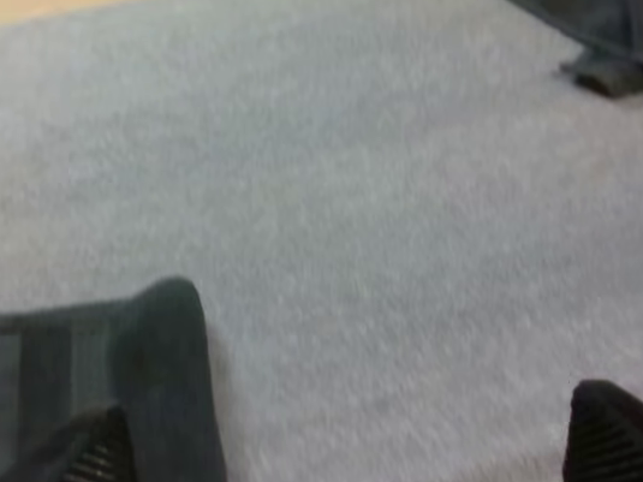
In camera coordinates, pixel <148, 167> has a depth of 544 millimeters.
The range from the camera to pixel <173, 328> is 427 millimeters.
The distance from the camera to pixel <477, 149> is 549 millimeters.
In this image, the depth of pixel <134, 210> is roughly 519 millimeters.
